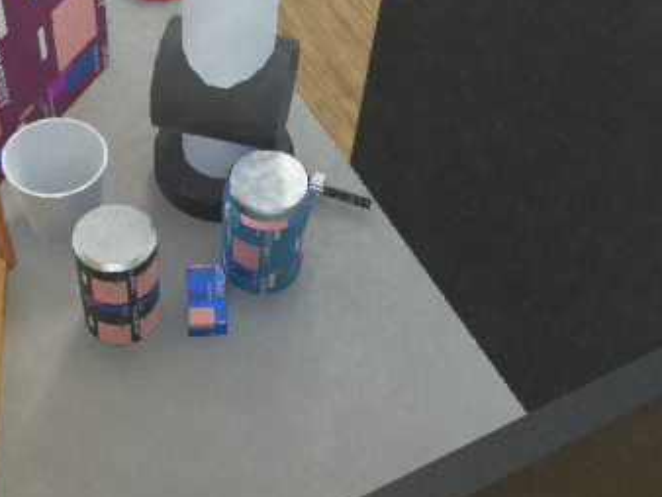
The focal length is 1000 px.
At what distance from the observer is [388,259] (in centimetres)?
94.5

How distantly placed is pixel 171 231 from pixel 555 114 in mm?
535

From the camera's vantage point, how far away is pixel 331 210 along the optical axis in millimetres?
972

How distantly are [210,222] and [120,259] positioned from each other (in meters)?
0.190

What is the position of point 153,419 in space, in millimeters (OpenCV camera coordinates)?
(-146, 141, 825)

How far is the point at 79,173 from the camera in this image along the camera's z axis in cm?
92.9

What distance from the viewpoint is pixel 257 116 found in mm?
844

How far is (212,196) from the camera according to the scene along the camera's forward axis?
0.921 meters

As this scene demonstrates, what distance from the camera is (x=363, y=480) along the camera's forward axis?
0.816 metres

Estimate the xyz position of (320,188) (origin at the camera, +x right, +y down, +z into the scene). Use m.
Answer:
(-0.011, -0.057, 0.954)

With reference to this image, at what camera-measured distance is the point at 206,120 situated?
33.64 inches

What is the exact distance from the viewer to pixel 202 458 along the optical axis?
2.659ft
